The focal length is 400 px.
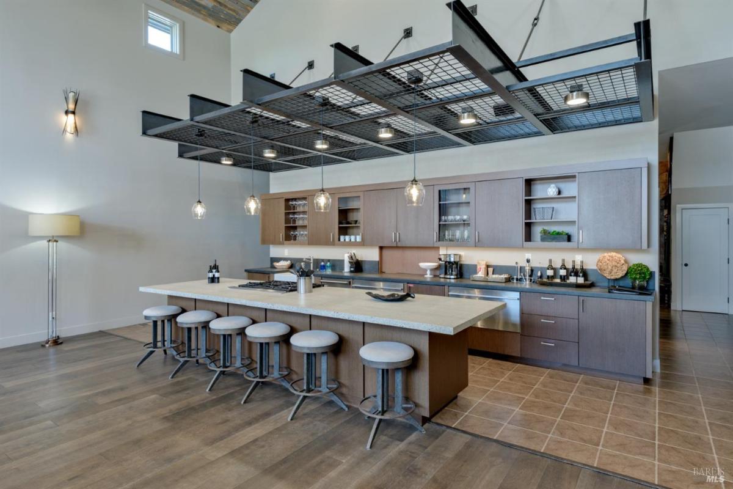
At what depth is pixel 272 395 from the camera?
137 inches

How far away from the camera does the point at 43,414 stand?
10.4ft

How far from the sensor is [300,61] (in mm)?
6559

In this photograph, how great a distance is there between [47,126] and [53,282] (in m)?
2.14

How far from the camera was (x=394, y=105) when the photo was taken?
3.50 meters

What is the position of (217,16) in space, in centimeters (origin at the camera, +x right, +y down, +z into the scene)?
(-274, -417, 731)

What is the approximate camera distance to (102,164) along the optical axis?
237 inches

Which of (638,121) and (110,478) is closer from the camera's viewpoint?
(110,478)

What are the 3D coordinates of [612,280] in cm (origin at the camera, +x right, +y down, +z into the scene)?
(265, 39, 430)

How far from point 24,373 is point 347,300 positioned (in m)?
3.52

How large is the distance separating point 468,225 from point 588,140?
64.4 inches

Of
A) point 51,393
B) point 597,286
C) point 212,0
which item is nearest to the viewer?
point 51,393

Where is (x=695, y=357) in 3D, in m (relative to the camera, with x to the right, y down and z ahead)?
(3.80, 1.31, 4.60)

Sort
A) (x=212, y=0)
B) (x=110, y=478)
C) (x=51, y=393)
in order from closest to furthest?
(x=110, y=478) → (x=51, y=393) → (x=212, y=0)

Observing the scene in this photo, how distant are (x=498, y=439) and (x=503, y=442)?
0.05 metres

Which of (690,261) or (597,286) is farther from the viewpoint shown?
(690,261)

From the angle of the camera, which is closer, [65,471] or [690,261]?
[65,471]

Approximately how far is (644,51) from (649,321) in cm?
235

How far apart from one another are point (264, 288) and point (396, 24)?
395 centimetres

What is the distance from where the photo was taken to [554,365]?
4.21 m

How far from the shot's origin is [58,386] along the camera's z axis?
3748mm

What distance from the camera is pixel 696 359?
179 inches

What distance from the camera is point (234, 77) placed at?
7715 mm
